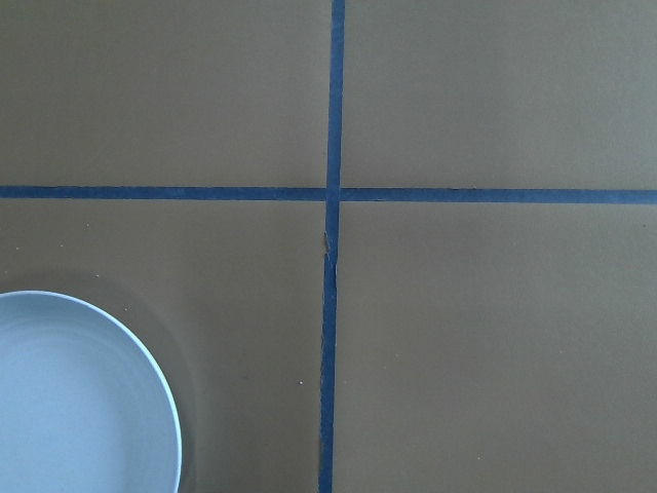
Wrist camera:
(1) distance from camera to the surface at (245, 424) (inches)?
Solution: It's about 14.1in away.
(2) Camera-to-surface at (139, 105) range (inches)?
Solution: Looks like 14.8in.
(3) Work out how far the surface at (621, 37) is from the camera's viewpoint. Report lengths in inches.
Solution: About 13.8in.
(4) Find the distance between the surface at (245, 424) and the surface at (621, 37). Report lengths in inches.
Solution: About 15.8in, straight-line.
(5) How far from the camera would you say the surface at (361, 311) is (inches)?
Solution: It's 14.0in away.
